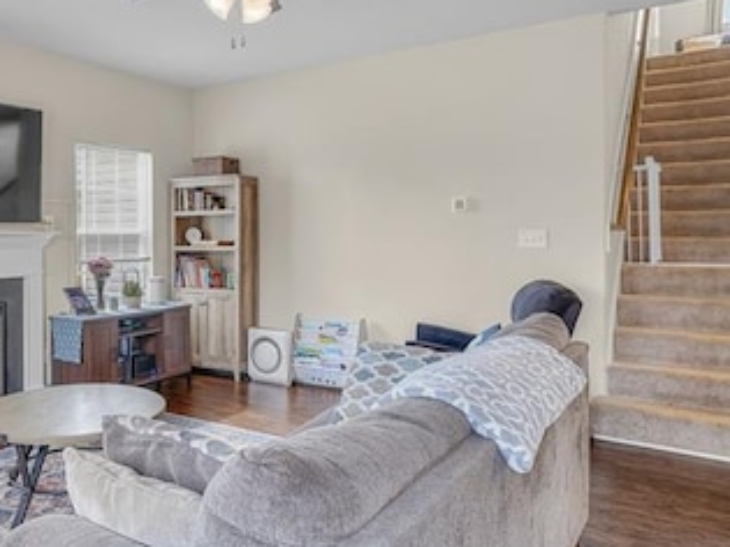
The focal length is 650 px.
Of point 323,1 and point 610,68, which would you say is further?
point 610,68

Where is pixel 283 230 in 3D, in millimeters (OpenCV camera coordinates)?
(-744, -383, 5757)

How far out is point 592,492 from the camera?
143 inches

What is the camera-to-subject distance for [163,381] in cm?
530

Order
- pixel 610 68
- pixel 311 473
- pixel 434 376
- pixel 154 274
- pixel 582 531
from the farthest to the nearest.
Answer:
pixel 154 274
pixel 610 68
pixel 582 531
pixel 434 376
pixel 311 473

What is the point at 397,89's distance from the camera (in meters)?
5.24

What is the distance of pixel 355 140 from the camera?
5.42 m

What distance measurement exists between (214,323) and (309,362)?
92cm

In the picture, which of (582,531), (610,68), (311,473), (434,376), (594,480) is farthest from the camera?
(610,68)

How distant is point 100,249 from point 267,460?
462 centimetres

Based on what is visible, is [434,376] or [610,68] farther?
[610,68]

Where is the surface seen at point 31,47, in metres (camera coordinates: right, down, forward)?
(-2.47, -1.68, 4.38)

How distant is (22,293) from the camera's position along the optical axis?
437 centimetres

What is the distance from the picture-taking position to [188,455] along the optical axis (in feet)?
4.74

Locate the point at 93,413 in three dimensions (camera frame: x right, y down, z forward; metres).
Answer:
(-1.23, 0.64, 2.82)

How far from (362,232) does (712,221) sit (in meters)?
2.65

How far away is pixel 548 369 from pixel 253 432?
8.19 feet

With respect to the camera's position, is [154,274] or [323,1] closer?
[323,1]

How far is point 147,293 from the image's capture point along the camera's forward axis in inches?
217

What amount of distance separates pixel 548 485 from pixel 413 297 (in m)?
3.15

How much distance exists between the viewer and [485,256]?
5.02 meters

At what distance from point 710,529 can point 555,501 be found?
1384mm

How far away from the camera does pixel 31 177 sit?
4.40 m
